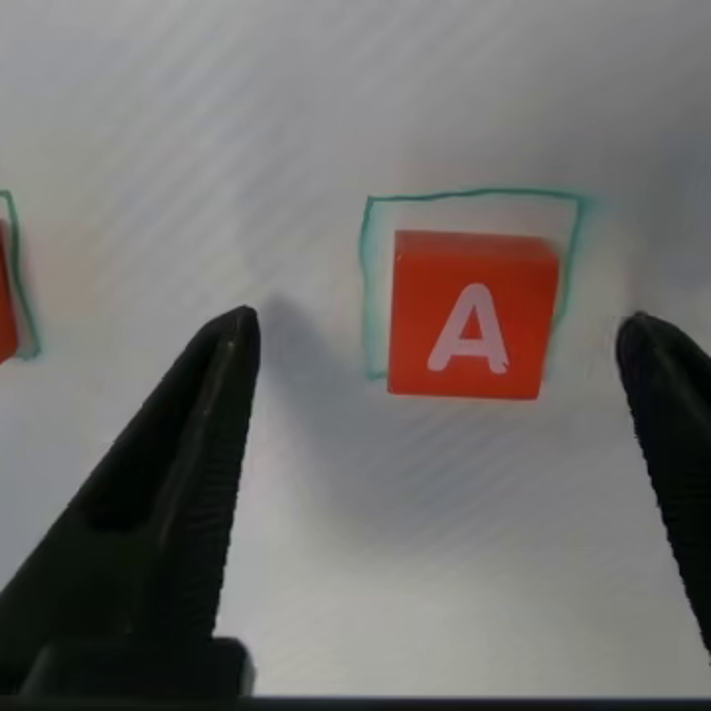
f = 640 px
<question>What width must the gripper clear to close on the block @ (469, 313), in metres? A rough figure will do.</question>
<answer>Roughly 0.03 m</answer>
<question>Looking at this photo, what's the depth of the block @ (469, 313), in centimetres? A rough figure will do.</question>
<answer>Roughly 12 cm</answer>
